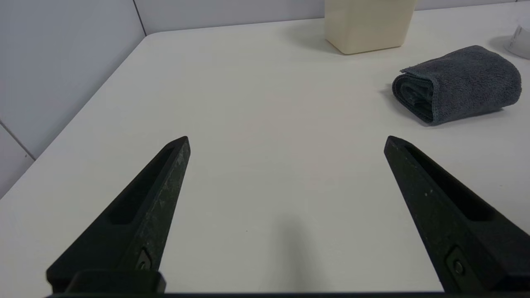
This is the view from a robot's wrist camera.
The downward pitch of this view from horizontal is 42 deg.
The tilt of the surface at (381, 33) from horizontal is 85 deg.
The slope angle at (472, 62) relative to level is 2 deg.
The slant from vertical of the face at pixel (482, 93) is 26 deg.
